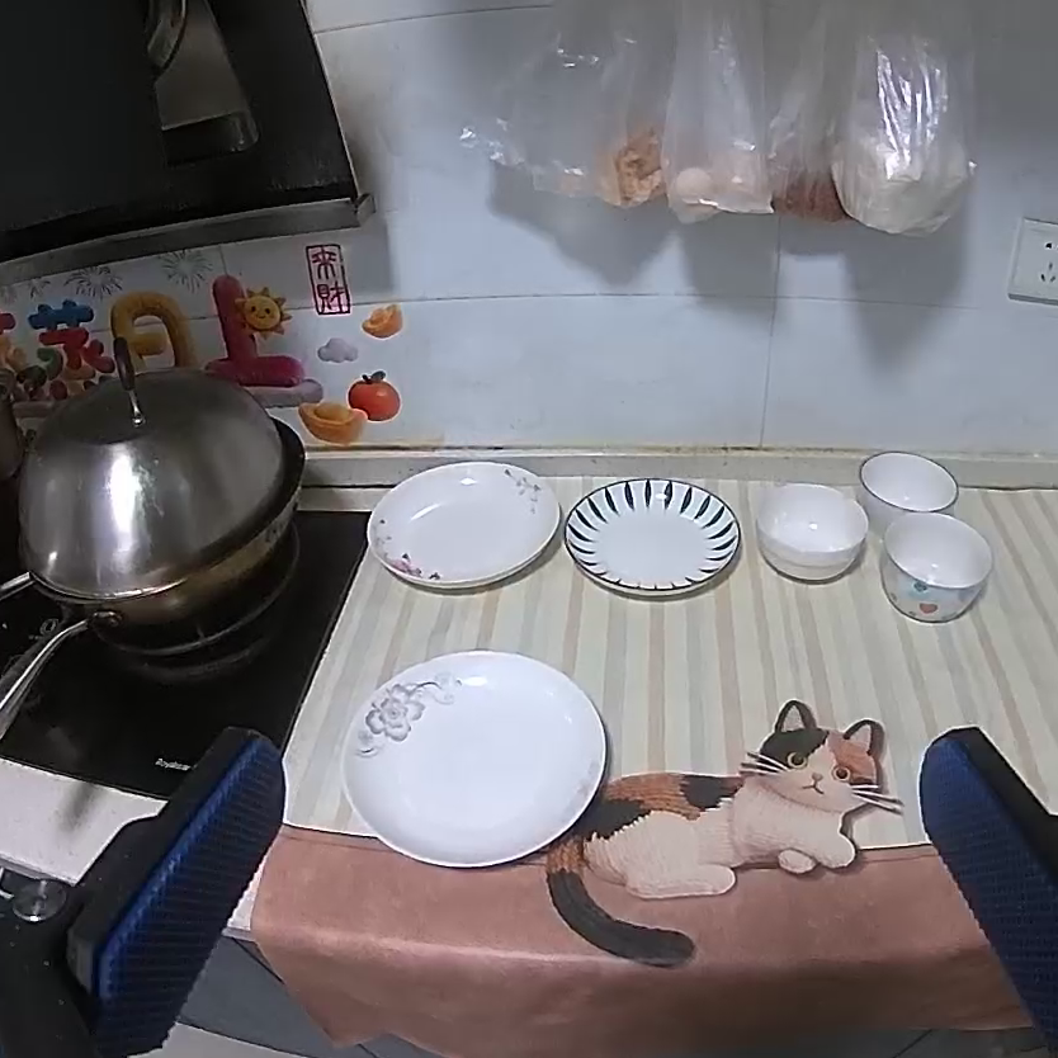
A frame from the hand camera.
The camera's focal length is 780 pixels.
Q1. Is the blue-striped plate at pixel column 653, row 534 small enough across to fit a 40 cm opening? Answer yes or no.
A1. yes

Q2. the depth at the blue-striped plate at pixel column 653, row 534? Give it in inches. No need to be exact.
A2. approximately 34 in

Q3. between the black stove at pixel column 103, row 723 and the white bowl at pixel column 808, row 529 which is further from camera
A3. the white bowl

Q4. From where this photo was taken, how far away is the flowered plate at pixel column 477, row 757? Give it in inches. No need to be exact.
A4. approximately 25 in

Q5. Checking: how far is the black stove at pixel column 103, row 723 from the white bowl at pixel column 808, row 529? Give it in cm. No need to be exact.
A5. approximately 77 cm

